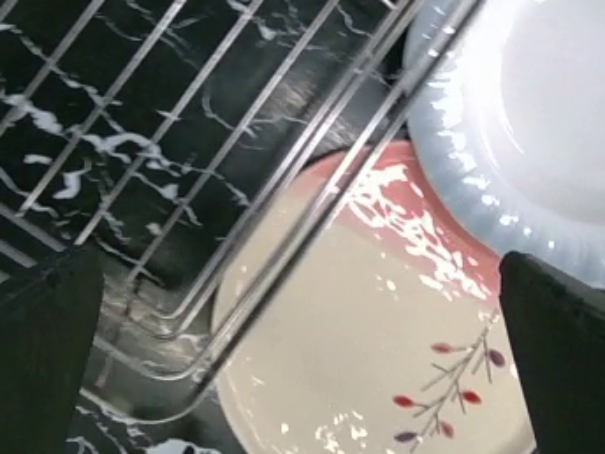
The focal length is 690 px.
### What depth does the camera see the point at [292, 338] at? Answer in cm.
37.2

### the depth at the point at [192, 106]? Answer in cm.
35.4

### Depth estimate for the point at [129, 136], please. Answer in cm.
35.1

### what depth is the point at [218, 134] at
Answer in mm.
359

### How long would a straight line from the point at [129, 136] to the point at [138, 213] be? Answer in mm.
40

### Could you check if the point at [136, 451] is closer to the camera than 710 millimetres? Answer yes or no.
yes

